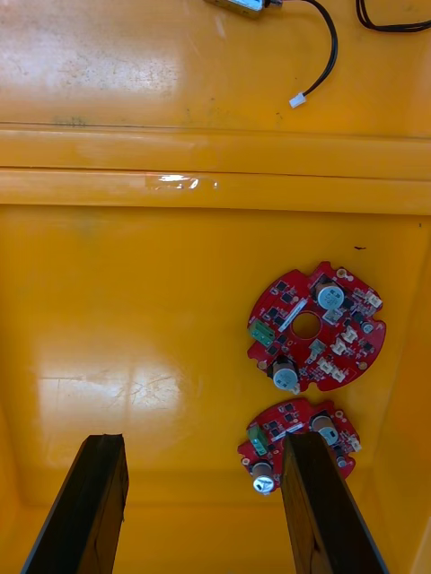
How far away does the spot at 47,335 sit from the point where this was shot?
Roughly 0.249 m.
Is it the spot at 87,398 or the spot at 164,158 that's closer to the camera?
Closer: the spot at 164,158
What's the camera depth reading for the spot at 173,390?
It's roughly 0.267 m from the lens.
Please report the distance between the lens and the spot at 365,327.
0.236 m.
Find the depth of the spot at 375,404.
Close to 0.274 m.
